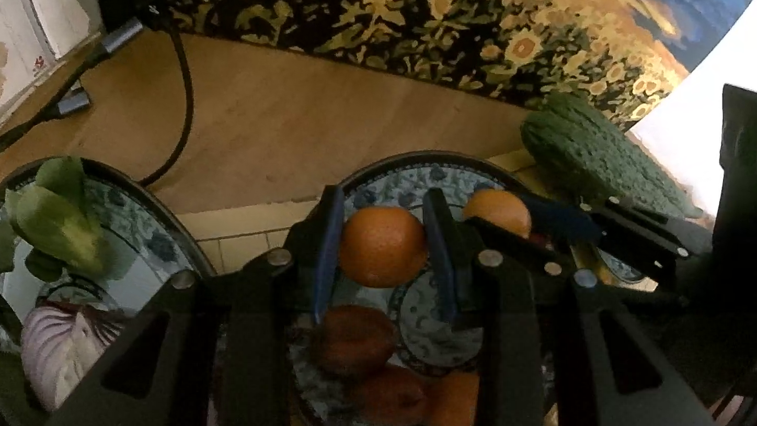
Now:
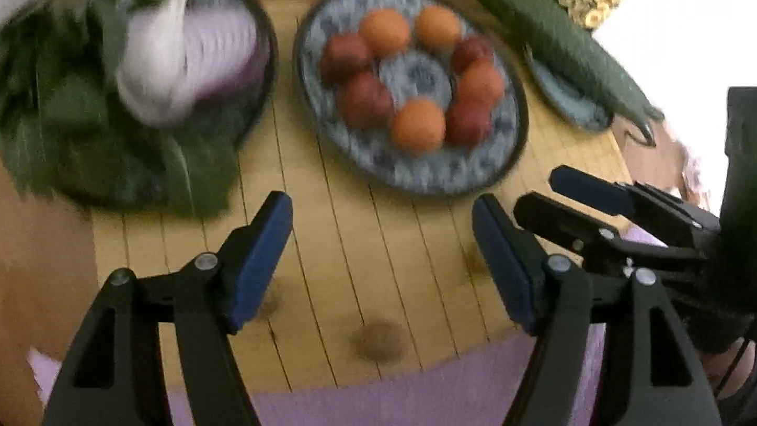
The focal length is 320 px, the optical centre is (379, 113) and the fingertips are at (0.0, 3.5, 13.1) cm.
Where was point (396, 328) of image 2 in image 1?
out of view
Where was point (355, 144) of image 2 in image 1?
out of view
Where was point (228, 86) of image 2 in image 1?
out of view
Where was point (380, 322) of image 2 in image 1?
out of view
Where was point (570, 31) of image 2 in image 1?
[631, 158]
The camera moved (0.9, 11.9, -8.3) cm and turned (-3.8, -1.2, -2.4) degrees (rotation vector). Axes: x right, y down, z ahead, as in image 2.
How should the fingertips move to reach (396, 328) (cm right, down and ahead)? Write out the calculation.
Match in image 1: out of view, so can't triangulate
Depth by eye ≈ 14.1 cm
Right of the camera ≈ 0.9 cm
Down from the camera ≈ 11.3 cm
From the fingertips = (right, down, depth) − fingertips = (0.9, 11.3, 14.1) − (0.0, 3.5, 13.1) = (0.9, 7.8, 1.0) cm
Between the fingers? no
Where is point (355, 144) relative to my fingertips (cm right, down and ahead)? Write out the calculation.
Match in image 1: out of view, so can't triangulate
Depth by eye ≈ 18.0 cm
Right of the camera = (x − centre x) × depth / focal length = (355 − 379) × 18.0 / 320 = -1.4 cm
Down from the camera = (y − centre y) × depth / focal length = (144 − 113) × 18.0 / 320 = 1.7 cm
From the fingertips = (right, down, depth) − fingertips = (-1.4, 1.7, 18.0) − (0.0, 3.5, 13.1) = (-1.4, -1.8, 4.9) cm
Between the fingers? no
